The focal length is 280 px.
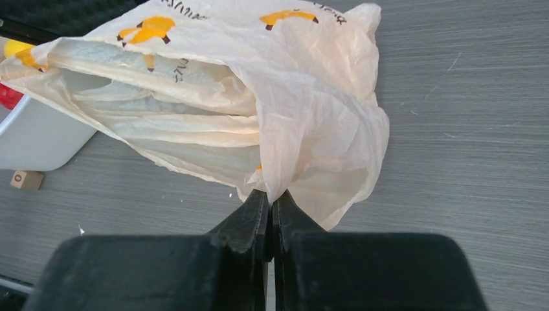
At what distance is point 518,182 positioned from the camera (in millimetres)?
303

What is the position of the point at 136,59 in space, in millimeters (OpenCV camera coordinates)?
(-95, -66, 189)

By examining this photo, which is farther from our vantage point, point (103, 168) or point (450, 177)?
point (103, 168)

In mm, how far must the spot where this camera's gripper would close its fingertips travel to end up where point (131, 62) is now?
131

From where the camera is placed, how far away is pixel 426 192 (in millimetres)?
327

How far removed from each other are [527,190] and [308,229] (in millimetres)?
339

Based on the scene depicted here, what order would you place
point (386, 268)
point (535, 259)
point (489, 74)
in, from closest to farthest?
1. point (386, 268)
2. point (535, 259)
3. point (489, 74)

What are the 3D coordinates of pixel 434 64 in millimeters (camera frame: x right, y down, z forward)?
(200, -117, 352)

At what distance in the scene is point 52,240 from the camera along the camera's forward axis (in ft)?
1.575

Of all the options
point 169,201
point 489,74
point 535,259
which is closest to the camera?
point 535,259

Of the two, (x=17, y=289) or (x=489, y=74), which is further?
(x=17, y=289)

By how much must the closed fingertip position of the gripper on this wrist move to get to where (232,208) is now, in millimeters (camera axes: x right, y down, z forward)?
(-59, 57, 244)

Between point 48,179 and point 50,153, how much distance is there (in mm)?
96

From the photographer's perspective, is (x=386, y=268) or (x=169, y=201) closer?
(x=386, y=268)

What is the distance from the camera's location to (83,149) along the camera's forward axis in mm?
498

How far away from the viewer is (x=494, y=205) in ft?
1.001

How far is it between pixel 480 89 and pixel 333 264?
39.3 cm

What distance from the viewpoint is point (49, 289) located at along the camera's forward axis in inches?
1.21

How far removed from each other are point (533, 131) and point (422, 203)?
0.142 metres

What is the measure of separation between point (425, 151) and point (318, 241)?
349mm

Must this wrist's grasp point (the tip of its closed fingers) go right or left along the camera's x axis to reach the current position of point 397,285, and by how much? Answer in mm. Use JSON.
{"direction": "right", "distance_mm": 17}

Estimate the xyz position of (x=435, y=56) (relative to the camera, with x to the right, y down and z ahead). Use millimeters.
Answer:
(203, -128, 354)

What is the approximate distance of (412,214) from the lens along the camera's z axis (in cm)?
32.7

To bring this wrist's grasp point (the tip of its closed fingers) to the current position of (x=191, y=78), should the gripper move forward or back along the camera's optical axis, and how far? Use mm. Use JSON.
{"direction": "forward", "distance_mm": 41}

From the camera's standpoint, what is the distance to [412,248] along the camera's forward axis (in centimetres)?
3.3

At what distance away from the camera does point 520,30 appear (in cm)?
33.1

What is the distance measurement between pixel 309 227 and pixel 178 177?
1.243 ft
